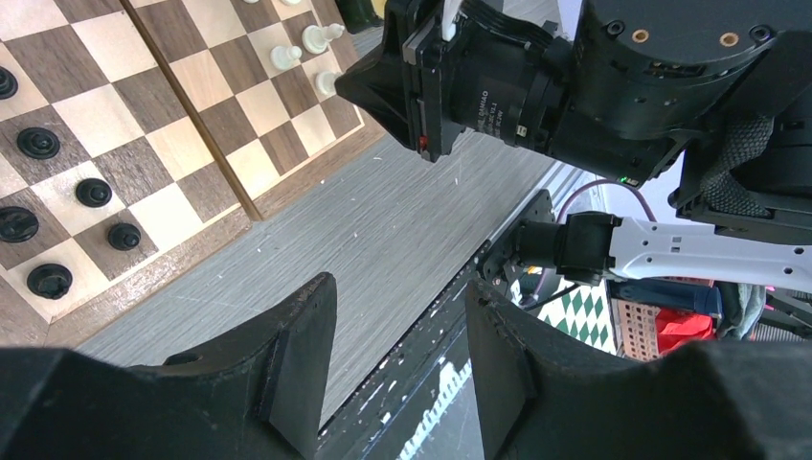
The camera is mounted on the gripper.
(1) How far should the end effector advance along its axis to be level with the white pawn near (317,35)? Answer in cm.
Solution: About 22.5 cm along the axis.
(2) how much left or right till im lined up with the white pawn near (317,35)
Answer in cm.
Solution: Something like 6.3 cm to the left.
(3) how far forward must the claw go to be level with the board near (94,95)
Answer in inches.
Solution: 4.5 in.
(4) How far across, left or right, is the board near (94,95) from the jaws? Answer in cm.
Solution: About 16.5 cm to the left, I think.
